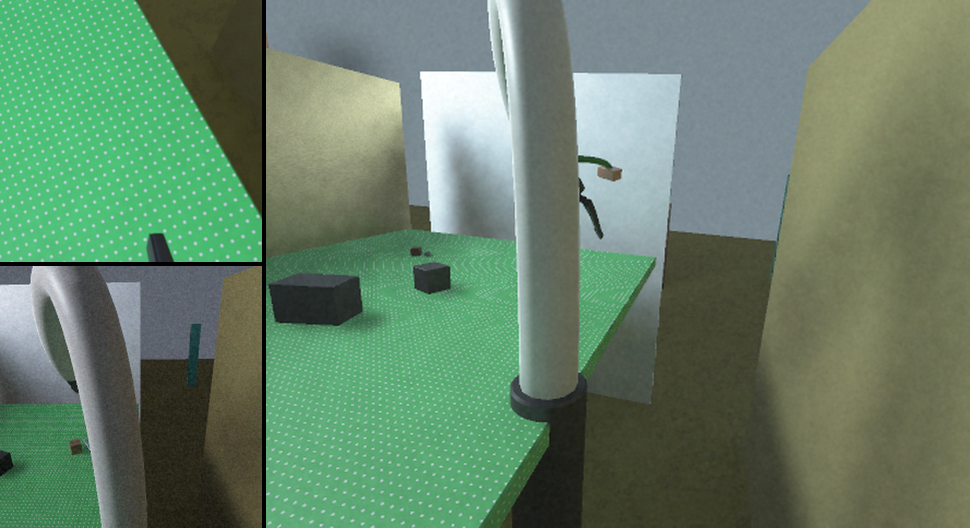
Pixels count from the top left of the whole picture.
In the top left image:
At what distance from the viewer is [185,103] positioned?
246 millimetres

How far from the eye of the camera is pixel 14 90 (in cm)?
25.5

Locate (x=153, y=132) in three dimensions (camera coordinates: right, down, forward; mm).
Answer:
(19, 2, 241)

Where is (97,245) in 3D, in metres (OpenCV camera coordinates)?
(-0.030, 0.102, 0.221)

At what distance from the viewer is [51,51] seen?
0.263 m

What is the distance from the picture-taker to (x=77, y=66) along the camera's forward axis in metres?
0.258

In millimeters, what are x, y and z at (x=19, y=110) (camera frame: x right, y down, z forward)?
(-114, -21, 250)

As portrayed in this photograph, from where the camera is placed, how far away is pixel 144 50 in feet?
0.851

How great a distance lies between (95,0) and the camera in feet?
0.898

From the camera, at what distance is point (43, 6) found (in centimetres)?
27.5

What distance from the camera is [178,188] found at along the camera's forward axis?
23.0 centimetres

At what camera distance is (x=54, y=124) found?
24.6 cm
